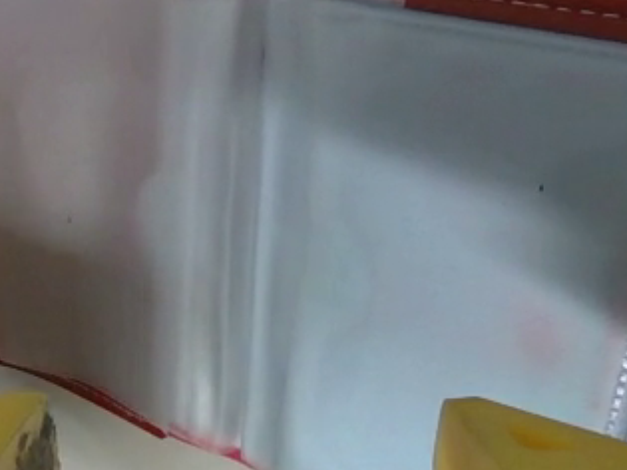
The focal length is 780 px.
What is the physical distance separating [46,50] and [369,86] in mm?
74

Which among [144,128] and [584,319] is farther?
[144,128]

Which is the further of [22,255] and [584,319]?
[22,255]

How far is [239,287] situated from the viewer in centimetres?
15.6

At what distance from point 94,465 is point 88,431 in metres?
0.010

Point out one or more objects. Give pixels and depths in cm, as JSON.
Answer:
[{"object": "holder", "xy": [399, 214], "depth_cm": 13.4}]

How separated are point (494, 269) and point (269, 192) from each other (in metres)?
0.042

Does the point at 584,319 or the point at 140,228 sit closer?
the point at 584,319

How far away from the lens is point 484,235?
128 millimetres

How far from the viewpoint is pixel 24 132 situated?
171 millimetres

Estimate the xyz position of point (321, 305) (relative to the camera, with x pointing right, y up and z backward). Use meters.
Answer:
(0.001, -0.013, -0.147)

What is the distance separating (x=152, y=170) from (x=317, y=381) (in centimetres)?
5.3

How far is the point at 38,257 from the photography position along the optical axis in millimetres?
183

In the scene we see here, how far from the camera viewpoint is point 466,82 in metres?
0.120

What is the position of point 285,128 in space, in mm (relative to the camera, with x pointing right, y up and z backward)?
(-5, 19, -139)

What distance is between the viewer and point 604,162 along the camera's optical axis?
115 mm

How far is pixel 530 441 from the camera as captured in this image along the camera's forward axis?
0.085m

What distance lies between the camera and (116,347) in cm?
18.0
